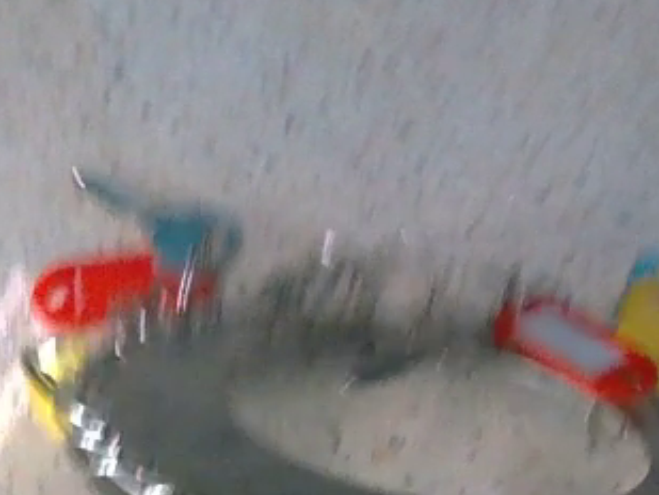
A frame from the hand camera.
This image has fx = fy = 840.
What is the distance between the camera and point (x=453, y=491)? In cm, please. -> 21.6 cm
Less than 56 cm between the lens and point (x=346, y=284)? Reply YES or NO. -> YES
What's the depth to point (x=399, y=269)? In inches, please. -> 9.8 in
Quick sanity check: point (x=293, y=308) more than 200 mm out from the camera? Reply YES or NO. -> YES
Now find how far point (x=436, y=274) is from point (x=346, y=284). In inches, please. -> 1.1 in
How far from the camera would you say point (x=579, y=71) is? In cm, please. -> 29.4 cm
